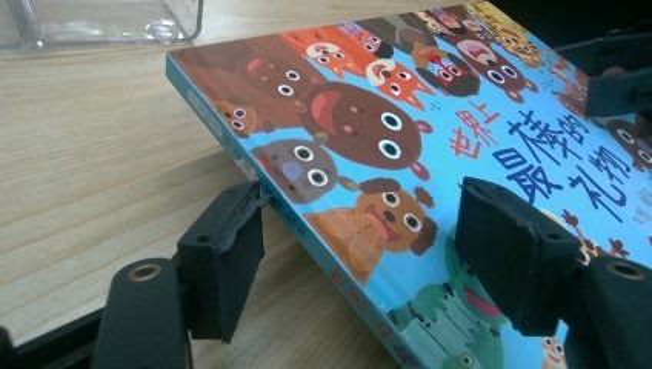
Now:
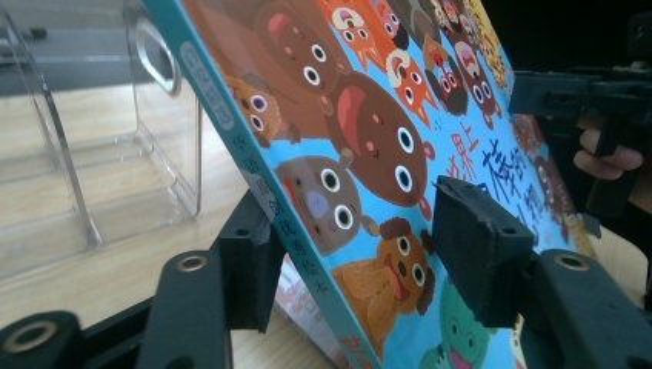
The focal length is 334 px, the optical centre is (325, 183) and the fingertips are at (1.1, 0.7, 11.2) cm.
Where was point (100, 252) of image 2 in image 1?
[44, 58]
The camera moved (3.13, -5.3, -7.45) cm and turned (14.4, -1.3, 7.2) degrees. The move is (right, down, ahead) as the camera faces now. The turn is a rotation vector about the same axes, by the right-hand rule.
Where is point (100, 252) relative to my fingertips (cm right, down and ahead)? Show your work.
Same point in image 1: (44, 58)
Lens distortion: small
With the camera's turn undone = (44, 58) rotated by (-14.4, 1.3, -7.2) degrees = (62, 181)
Disparity in y = 181 - 252 = -71 px
Pixels from centre = 181 - 183 = -2 px
Depth = (focal length * move down - pixels from centre * move ahead) / disparity = (334 * (-5.3) - (-2) * (-7.45)) / (-71) = (-1770.2 - 14.9) / (-71) = -1785.1 / (-71) = 25.1 cm
Right of the camera ~ -17.1 cm
Down from the camera ~ 5.3 cm
From the fingertips = (right, down, depth) - fingertips = (-17.1, 5.3, 25.1) - (1.1, 0.7, 11.2) = (-18.2, 4.6, 13.9) cm
Would closing now pinch that exact spot? no
